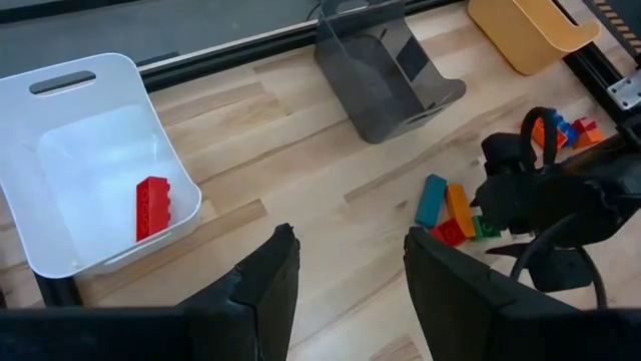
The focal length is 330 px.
Operator: would 200 mm of forward travel leave the gripper short of the white bin at x=85, y=144
Options: Yes | No
Robot: Yes
Operator: Is the gripper to the left of the white bin at x=85, y=144 in the image?
Options: Yes | No
Robot: No
Operator: fingertips—the orange block at x=459, y=210 distance?
Options: 370 mm | 235 mm | 150 mm
Robot: 370 mm
Operator: How big is the gap between the gripper tips and the grey bin at x=393, y=89?
Options: 226 mm | 829 mm | 433 mm
Robot: 433 mm
Operator: Horizontal alignment with the red block at x=152, y=189 requires moving which way, left or right?
Options: left | right
Robot: left
